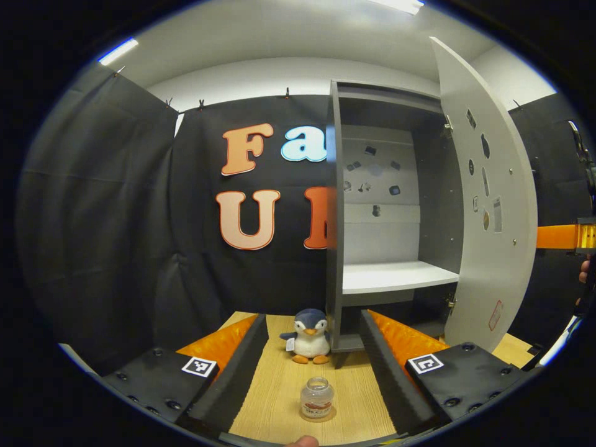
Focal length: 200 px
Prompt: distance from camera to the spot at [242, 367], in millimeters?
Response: 78

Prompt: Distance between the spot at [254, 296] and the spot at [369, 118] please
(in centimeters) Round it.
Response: 103

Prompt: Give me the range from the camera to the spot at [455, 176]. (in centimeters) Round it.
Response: 43

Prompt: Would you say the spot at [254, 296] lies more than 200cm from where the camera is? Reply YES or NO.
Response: NO

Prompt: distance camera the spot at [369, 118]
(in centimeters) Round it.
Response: 60

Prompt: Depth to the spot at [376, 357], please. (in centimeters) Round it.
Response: 8

